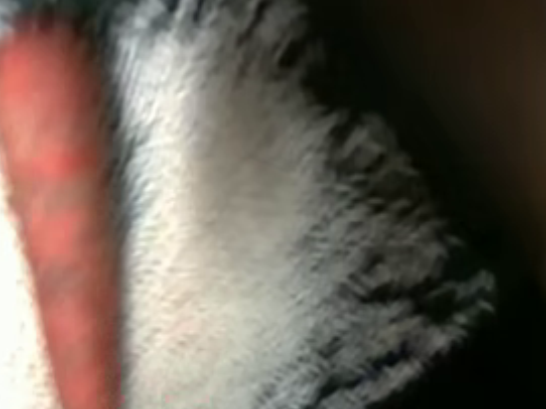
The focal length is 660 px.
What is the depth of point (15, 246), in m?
0.192
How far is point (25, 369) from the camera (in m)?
0.205
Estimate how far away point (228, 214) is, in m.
0.201
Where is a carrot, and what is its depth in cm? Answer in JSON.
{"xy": [45, 77], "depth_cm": 15.8}
